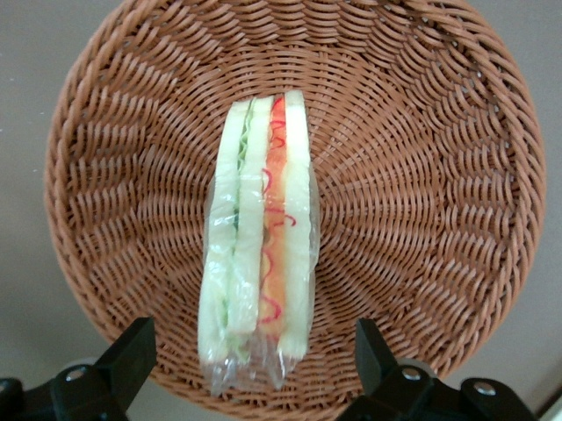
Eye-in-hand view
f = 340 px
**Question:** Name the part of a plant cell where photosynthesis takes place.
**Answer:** Photosynthesis takes place in the chloroplasts.

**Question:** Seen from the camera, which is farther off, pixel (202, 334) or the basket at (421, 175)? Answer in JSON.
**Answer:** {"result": "basket at (421, 175)"}

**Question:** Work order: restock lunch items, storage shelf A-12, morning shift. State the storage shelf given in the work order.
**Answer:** Shelf A-12

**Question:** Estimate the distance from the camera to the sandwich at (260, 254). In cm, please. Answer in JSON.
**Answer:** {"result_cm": 15}

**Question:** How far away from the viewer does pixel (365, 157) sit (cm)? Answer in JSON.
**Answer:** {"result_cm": 23}

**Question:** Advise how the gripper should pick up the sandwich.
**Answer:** Grip it gently by its sides so that the soft bread isn't squashed and the clear wrapping isn't torn.

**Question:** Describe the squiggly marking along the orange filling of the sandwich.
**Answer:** A thin, wavy red line runs along the orange filling.

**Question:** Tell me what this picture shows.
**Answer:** A sandwich in clear wrapping lies in a round brown woven basket, with two black gripper fingers at the bottom of the view.

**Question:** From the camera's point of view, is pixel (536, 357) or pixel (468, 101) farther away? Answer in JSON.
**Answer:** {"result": "pixel (536, 357)"}

